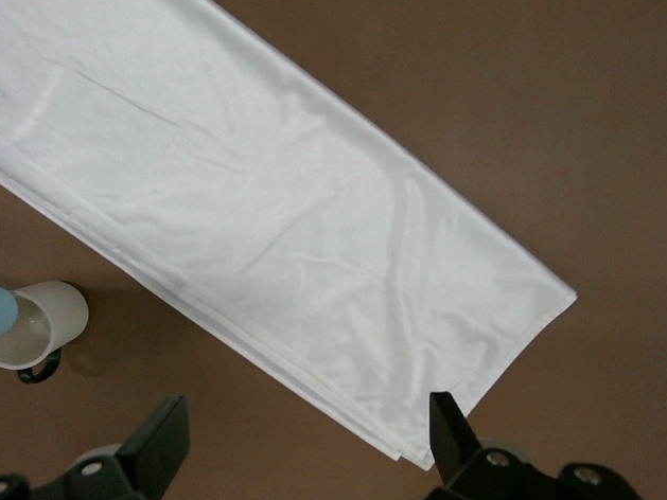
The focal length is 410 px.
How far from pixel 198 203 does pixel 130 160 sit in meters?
0.104

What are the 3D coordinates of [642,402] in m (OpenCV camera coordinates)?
(0.461, 0.228, 0.604)

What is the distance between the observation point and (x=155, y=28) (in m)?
0.522

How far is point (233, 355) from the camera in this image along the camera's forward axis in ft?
1.884

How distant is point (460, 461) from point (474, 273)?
0.486 m

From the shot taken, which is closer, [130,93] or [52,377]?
[130,93]

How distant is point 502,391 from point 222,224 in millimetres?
468

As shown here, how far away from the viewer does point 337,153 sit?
0.549m

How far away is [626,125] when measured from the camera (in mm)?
558

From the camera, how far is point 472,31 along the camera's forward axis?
539mm

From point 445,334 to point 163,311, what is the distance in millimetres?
395

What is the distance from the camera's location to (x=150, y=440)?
0.118 metres

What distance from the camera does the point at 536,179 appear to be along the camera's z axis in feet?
1.847

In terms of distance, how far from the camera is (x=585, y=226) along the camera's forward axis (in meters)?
0.572

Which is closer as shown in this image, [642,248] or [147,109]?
[147,109]

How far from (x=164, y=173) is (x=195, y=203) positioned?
0.057 meters

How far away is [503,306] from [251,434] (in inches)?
15.89

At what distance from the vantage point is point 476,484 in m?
0.094

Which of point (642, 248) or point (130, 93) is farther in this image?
point (642, 248)

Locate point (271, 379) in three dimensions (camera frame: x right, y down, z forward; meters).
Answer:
(-0.087, 0.183, 0.579)

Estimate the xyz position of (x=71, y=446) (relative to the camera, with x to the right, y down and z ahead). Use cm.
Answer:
(-37.3, 28.0, 58.3)
